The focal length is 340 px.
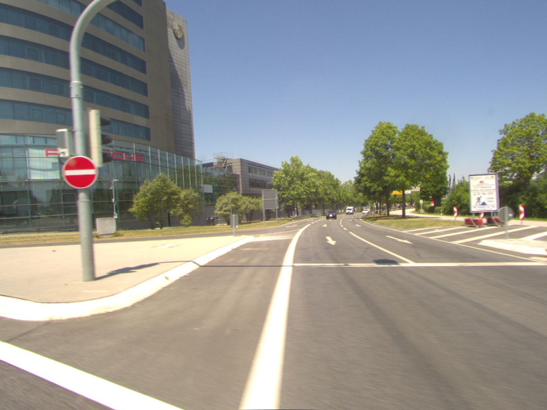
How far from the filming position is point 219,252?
39.0 ft

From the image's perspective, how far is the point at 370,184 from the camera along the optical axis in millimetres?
59717

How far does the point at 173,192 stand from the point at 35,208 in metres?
12.8

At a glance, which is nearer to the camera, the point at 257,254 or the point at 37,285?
the point at 37,285

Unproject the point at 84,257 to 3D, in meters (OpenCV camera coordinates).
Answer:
(-5.92, 1.59, 10.55)

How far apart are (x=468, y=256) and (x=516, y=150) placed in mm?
37957

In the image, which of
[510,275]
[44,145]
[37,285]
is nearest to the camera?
[37,285]

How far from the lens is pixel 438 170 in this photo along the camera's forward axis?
151ft

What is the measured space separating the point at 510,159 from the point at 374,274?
46688 millimetres

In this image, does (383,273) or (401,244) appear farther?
(401,244)

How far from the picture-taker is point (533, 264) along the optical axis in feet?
29.6

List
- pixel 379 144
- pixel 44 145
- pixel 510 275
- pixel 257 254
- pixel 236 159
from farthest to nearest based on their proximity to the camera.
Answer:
pixel 236 159 → pixel 379 144 → pixel 44 145 → pixel 257 254 → pixel 510 275

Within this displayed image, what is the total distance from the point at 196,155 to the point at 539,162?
57.5m

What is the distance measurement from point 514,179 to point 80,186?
162 feet

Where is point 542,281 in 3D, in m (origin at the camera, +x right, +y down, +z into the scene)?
(5.71, 1.56, 7.03)

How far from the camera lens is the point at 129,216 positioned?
1531 inches

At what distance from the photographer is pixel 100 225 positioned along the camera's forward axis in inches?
923

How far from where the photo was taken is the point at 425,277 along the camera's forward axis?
7542mm

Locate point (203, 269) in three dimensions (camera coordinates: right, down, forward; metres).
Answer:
(-1.86, 1.64, 8.94)

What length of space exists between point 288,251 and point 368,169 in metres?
38.4

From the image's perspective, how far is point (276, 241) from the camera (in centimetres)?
1776

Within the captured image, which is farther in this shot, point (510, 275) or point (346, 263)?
point (346, 263)

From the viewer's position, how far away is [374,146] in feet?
154
